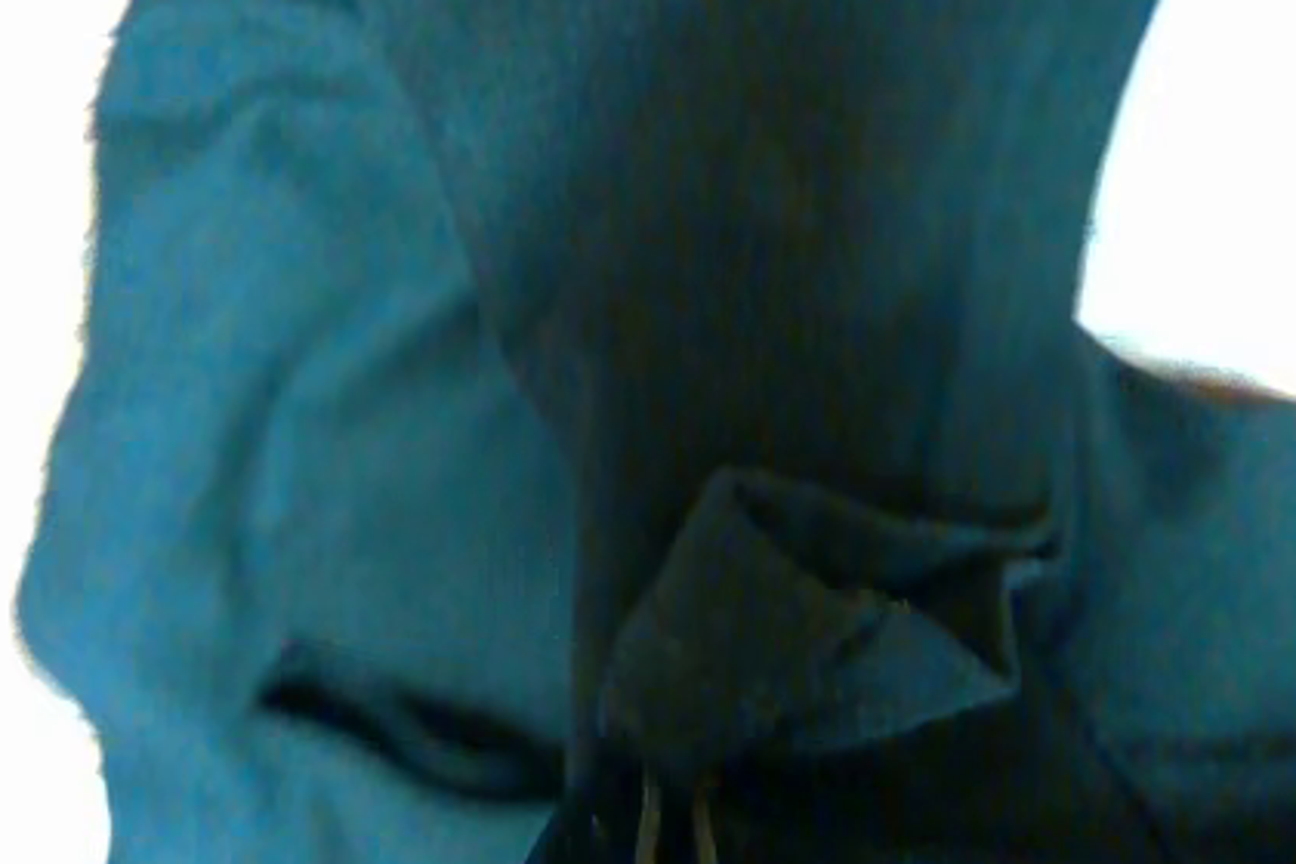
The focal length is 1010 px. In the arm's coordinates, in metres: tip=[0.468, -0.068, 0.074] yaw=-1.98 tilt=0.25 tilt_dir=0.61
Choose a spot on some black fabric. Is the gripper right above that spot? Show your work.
Black fabric: pixel (479, 236)
Where the gripper would land: (761, 502)
Gap right in the picture ≈ -0.048 m
Gap up in the picture ≈ 0.036 m
Picture right, in the arm's axes = (cos(yaw), sin(yaw)) = (cos(-1.98), sin(-1.98)) = (-0.398, -0.917)
Picture up, in the arm's axes = (-sin(yaw), cos(yaw)) = (0.917, -0.398)
Move = gap right × picture right + gap up × picture up = -0.048 × (-0.398, -0.917) + 0.036 × (0.917, -0.398) = (0.052, 0.030) m
Goal = tip + move = (0.468, -0.068) + (0.052, 0.030) = (0.520, -0.038) m
Distance to move = √(0.052² + 0.030²) = 0.060 m
Lined up (within 0.02 m)? 0.060 ≥ 0.02, so no
